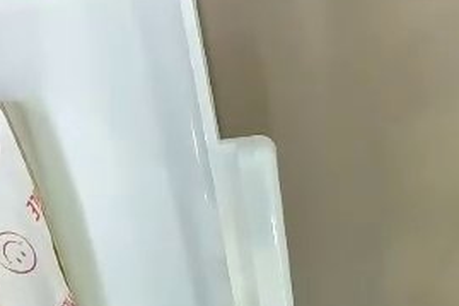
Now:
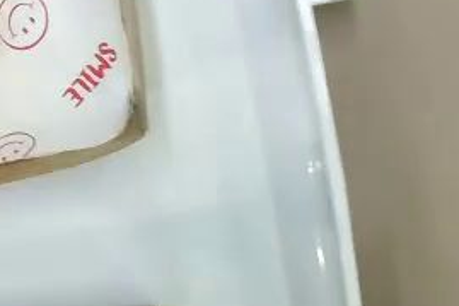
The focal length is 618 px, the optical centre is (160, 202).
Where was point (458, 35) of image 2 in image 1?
out of view
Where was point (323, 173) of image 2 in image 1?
out of view
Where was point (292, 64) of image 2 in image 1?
out of view
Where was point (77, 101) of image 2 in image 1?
out of view
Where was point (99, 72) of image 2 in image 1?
out of view
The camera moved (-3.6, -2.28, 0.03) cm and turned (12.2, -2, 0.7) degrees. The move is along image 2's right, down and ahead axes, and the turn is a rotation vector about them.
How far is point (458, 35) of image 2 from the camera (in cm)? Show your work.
In image 1: out of view, so can't triangulate
Estimated depth ≈ 16.5 cm
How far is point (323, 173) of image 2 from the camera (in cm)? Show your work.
In image 1: out of view, so can't triangulate
Estimated depth ≈ 16.9 cm
